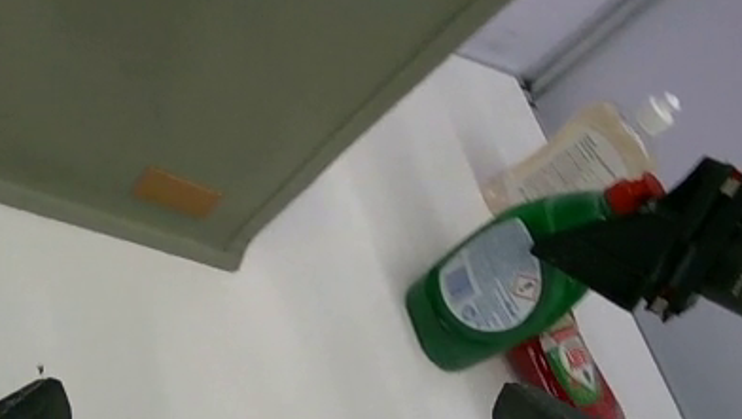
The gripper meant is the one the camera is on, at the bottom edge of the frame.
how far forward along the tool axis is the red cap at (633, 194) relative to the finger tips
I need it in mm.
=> Around 265 mm.
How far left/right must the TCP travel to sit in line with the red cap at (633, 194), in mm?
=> Right by 207 mm.
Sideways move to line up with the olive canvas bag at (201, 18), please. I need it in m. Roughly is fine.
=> Left by 0.04 m.
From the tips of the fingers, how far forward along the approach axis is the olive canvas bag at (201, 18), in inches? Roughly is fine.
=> Around 10 in.
